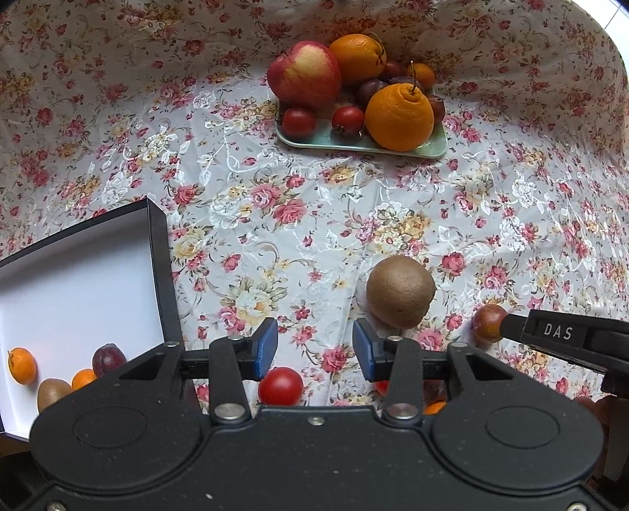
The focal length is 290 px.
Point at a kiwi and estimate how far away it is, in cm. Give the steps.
Location: (400, 288)
Edge pixels: (384, 321), (415, 260)
Size in the image = √((415 − 384)² + (321 − 260)²) = 68 px
Physical size ≈ 5.2 cm
Distance = focal length × physical size / size in the image = 290 × 5.2 / 68 = 22.2 cm
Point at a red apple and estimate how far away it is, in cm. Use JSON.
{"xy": [304, 77], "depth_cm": 23.5}
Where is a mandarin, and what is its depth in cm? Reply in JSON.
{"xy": [398, 114], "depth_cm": 23.4}
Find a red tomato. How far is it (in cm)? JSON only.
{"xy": [282, 385], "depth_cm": 19.7}
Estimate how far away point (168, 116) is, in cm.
29.5
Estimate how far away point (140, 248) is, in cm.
24.0
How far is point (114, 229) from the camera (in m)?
0.229
